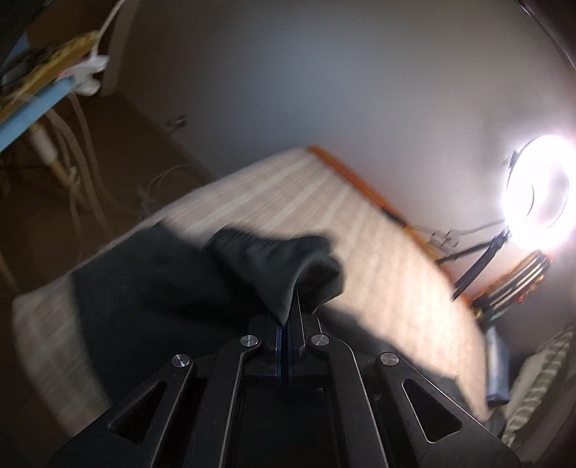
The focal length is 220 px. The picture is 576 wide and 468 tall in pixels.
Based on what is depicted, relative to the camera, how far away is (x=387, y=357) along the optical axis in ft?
0.217

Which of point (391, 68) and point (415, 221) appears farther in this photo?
point (415, 221)

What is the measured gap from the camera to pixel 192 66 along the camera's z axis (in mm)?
518

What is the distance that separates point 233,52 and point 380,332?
0.719 m

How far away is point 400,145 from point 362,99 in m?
0.126

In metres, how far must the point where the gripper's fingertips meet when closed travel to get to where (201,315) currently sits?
0.060

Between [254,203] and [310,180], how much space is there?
13.7 cm

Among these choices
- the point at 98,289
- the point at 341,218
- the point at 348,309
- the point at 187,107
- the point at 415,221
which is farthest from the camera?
the point at 187,107

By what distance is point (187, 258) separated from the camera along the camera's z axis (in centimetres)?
15.6

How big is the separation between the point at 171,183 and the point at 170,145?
0.220 meters

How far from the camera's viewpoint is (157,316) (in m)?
0.125

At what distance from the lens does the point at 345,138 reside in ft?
1.449

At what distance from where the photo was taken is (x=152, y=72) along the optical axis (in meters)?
0.597

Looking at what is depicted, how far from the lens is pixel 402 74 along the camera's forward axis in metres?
0.303

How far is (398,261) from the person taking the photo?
0.348 metres

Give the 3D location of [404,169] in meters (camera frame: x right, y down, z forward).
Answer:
(0.253, -0.148, 0.406)

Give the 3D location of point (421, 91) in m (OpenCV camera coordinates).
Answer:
(0.268, -0.291, 0.302)

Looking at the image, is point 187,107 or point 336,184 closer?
point 336,184

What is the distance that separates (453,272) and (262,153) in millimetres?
591

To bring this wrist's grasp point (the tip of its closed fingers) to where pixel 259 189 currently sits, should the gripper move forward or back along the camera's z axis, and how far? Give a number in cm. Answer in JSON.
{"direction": "forward", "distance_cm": 15.3}

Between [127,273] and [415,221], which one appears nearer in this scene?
[127,273]

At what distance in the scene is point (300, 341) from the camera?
0.081 metres

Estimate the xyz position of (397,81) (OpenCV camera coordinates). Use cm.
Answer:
(22.4, -31.4, 31.8)

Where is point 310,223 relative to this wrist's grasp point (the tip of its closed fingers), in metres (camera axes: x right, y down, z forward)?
(0.034, -0.056, 0.165)

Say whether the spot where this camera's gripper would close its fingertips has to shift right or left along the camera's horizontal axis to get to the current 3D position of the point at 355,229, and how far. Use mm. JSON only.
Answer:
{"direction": "right", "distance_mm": 110}

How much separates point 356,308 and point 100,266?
265 millimetres

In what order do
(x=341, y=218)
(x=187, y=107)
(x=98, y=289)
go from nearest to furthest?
(x=98, y=289)
(x=341, y=218)
(x=187, y=107)
